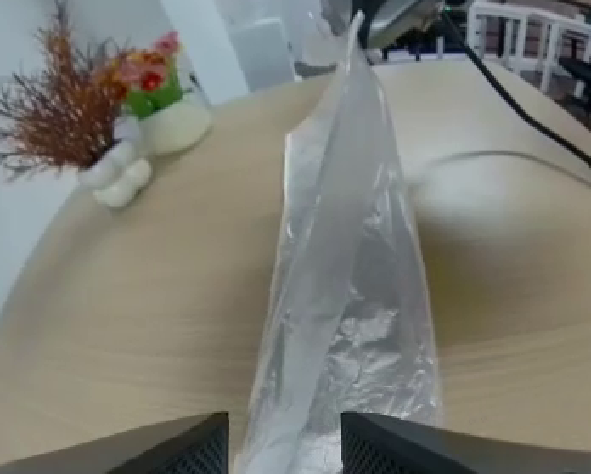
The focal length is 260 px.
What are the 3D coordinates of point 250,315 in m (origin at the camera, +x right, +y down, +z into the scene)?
(-0.034, 0.058, 0.183)

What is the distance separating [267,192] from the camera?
278mm

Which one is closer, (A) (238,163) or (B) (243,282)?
(B) (243,282)

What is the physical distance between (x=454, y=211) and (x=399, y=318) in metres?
0.12

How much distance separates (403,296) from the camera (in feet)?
0.48

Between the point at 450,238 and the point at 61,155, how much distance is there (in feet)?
1.50

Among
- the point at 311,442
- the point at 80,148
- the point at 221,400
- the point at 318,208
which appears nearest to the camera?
the point at 311,442

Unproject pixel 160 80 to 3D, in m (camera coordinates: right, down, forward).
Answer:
(-0.189, -0.233, 0.329)

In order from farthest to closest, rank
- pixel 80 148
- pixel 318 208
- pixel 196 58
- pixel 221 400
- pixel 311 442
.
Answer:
pixel 196 58 > pixel 80 148 > pixel 318 208 > pixel 221 400 > pixel 311 442

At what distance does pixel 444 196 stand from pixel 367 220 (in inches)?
2.91

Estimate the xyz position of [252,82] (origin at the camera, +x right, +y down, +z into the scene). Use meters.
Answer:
(-0.232, -0.876, 1.370)

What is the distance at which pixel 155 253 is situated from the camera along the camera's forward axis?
10.42 inches

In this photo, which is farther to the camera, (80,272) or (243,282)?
(80,272)

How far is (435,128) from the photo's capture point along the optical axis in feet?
0.94

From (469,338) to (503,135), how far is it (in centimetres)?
26.2

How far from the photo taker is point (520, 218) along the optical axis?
0.18m

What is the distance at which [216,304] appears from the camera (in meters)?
0.20

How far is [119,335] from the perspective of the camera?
20.2 cm

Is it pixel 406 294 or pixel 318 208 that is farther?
pixel 318 208

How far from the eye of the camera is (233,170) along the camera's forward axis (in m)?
0.33

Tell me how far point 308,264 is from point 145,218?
253 mm

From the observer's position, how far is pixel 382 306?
0.14 m

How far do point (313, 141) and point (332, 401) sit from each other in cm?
29.5
